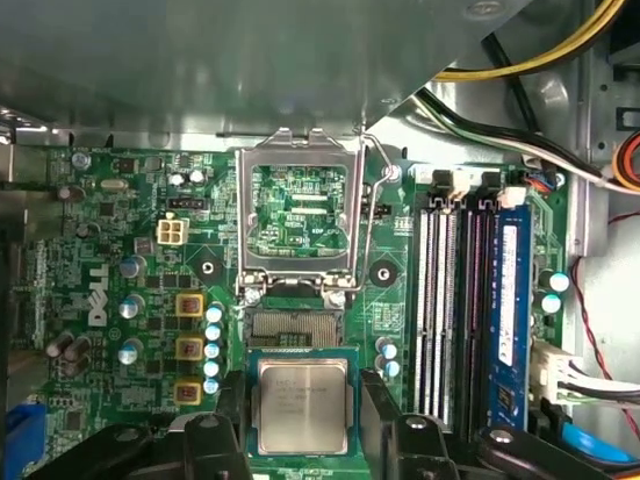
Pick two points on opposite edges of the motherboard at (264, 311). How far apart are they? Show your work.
Physical size ≈ 22.9 cm
Endpoints: (16, 311), (560, 311)
Apparent size = 560 - 16 = 544 px
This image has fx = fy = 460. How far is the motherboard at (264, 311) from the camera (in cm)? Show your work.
Depth = focal length * physical size / apparent size = 460 * 22.9 / 544 = 19.4 cm
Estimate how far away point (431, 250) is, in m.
0.193
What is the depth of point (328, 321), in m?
0.195
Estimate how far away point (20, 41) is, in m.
0.093
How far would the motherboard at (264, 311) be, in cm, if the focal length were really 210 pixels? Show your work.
Depth = focal length * physical size / apparent size = 210 * 22.9 / 544 = 8.8 cm
